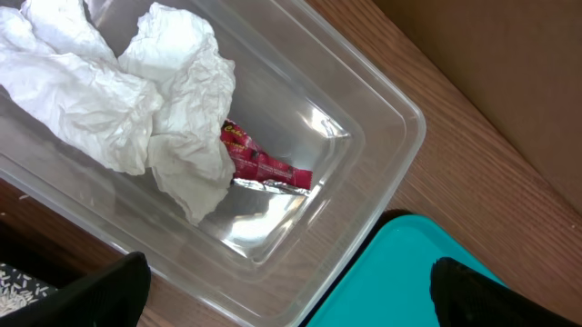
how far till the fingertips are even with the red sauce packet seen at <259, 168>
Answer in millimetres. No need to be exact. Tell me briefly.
Estimated 158 mm.
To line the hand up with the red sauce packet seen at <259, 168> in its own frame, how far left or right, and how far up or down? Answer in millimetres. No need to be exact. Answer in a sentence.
Move the gripper 27 mm to the left and 43 mm down.
